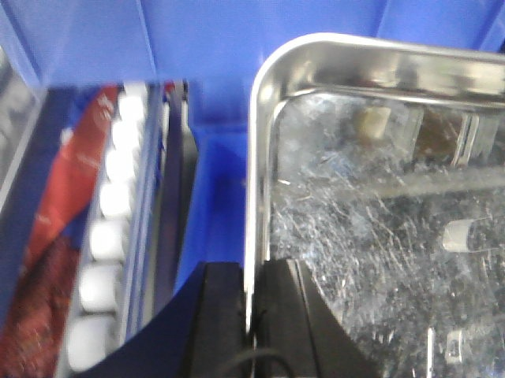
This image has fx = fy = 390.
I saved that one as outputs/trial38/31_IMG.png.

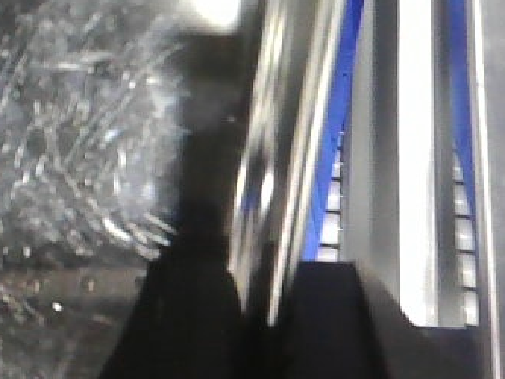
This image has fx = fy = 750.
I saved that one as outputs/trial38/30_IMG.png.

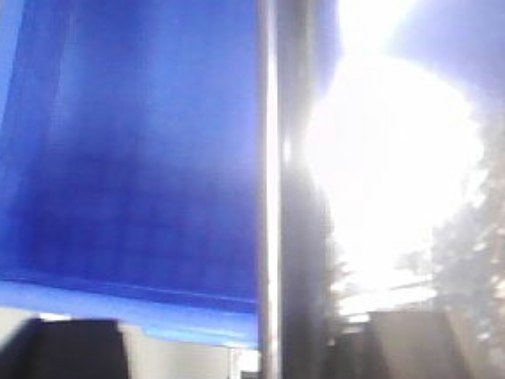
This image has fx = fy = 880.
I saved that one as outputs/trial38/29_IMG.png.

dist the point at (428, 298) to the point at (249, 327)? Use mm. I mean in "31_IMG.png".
107 mm.
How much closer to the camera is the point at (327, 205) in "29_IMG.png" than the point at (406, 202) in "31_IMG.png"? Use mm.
35 mm.
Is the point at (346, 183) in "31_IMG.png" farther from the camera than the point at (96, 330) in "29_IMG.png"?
Yes.
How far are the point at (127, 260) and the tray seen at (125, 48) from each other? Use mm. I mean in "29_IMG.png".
173 mm.
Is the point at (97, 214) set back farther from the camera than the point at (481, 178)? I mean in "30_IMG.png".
No.
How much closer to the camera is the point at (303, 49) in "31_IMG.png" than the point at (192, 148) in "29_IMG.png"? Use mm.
545 mm.
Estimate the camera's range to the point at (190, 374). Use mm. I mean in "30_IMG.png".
88 mm.
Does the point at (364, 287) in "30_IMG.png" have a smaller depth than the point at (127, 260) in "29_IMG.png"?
Yes.
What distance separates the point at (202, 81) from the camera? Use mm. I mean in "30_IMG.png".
148 mm.
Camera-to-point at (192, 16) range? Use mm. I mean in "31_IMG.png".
312 mm.
